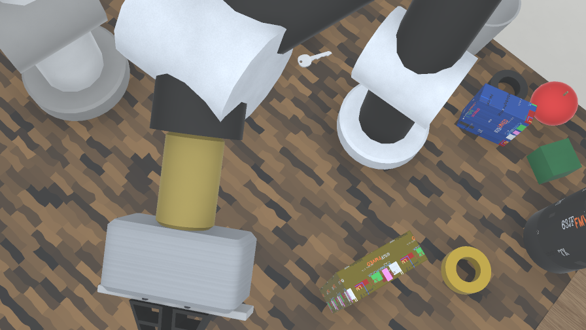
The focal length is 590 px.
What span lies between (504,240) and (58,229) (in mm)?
582

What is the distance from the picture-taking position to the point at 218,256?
0.432 metres

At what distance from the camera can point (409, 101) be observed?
62.4cm

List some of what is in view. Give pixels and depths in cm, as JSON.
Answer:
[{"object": "box", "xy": [372, 272], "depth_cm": 59.6}, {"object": "cube", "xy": [553, 161], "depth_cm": 78.1}]

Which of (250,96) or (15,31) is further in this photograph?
(15,31)

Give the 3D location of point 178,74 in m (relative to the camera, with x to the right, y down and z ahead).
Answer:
(-0.081, -0.064, 0.422)

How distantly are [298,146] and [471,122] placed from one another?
23.8cm

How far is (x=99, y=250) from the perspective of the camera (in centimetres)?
75.3

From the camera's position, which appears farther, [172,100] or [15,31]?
[15,31]

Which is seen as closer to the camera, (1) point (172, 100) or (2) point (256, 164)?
(1) point (172, 100)

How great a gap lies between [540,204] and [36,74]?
0.697 meters

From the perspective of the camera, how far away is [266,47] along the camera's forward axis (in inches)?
16.23

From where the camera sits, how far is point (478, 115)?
2.567 ft

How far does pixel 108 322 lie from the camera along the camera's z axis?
2.386ft

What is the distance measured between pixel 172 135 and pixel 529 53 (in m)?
1.120

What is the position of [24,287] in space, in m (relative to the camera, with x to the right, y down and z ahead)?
(-0.332, 0.151, 0.734)

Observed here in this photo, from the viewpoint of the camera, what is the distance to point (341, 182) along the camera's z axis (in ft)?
2.623

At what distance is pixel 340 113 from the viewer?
2.608 ft
